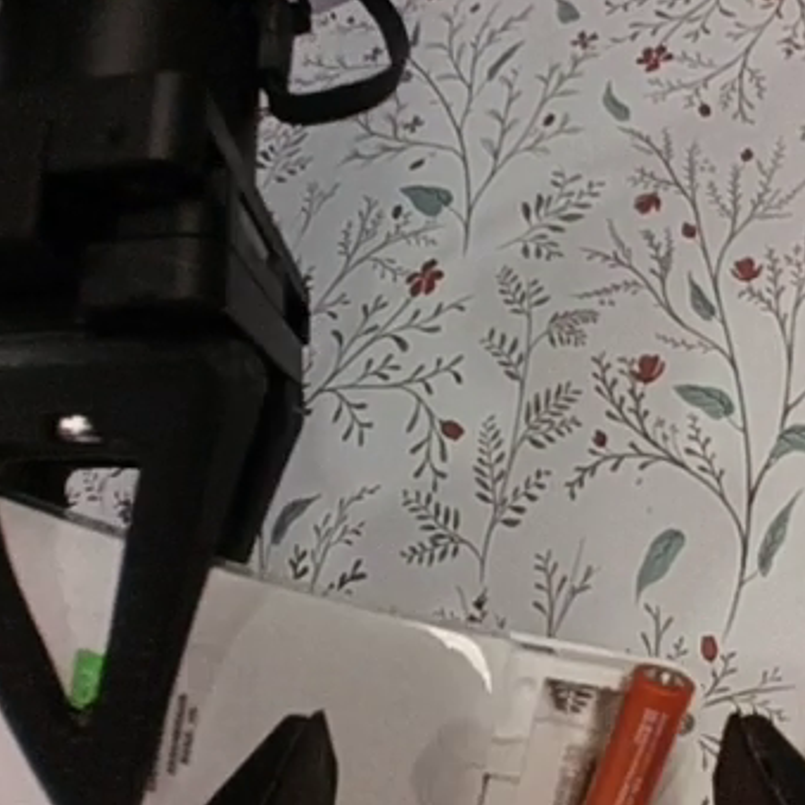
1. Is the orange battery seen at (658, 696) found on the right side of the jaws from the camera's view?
yes
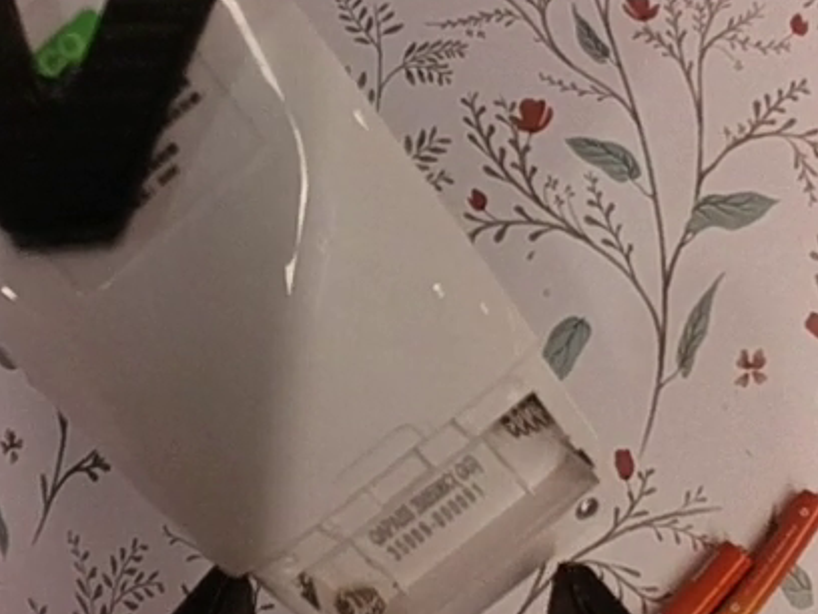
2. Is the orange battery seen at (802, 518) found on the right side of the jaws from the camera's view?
yes
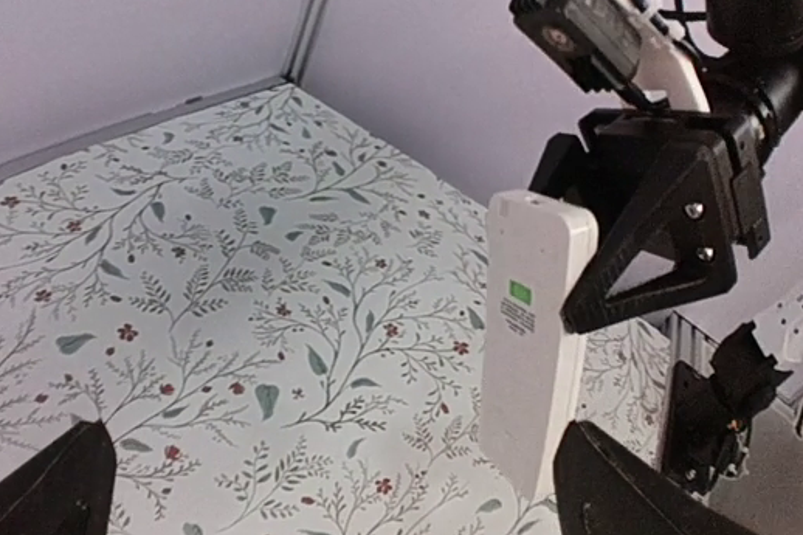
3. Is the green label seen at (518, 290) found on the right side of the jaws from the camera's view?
yes
